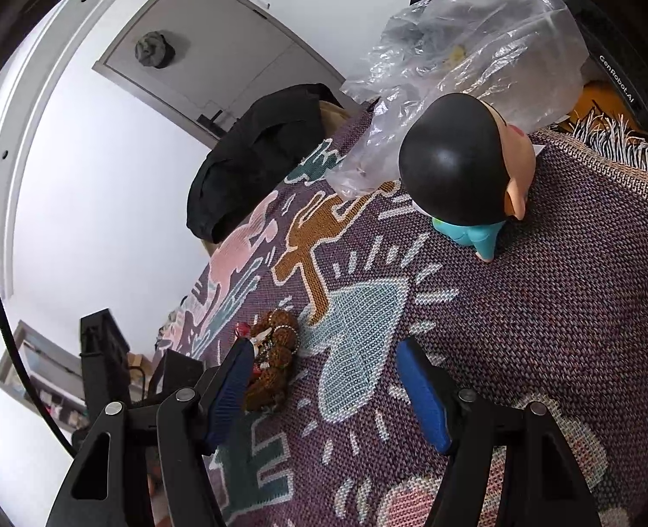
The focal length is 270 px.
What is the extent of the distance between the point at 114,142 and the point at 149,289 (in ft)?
3.764

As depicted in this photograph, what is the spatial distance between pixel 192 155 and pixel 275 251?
1454 mm

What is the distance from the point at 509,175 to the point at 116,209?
2.019 m

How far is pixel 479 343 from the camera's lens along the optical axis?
112mm

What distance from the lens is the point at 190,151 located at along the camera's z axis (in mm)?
1389

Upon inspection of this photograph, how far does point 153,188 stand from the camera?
4.658 ft

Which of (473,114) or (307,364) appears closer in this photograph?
(473,114)

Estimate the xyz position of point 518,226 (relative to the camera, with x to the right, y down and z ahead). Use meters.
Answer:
(0.115, -0.023, 0.125)

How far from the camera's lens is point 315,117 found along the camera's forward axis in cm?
52.3

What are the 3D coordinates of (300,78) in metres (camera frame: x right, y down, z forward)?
(-0.142, -1.135, 1.331)

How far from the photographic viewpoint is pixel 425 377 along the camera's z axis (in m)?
0.083

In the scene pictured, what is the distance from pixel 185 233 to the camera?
164.9cm

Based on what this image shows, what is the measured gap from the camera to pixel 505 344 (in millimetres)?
101

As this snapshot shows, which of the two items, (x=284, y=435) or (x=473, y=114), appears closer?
(x=473, y=114)

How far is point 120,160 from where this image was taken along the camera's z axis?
1.240 m

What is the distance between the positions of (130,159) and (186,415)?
1842 millimetres

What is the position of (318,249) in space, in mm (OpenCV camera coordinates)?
(-5, -14, 272)

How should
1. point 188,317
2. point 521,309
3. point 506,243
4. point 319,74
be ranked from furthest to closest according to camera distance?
1. point 319,74
2. point 188,317
3. point 506,243
4. point 521,309

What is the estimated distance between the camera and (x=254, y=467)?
170 millimetres

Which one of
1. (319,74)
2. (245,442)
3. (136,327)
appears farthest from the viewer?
(136,327)

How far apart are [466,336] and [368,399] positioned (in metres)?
0.069

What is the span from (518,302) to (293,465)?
178 mm
